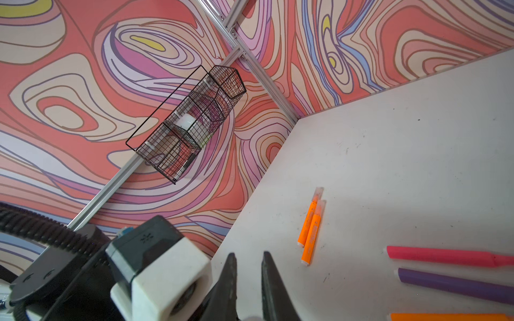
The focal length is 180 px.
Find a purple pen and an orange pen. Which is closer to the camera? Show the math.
Purple pen: at (443, 281), depth ≈ 20.2 cm
Orange pen: at (320, 209), depth ≈ 39.4 cm
Comparison: 20.2 < 39.4
Closer: purple pen
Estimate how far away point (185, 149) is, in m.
0.618
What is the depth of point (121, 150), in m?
0.548
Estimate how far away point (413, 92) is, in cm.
42.5
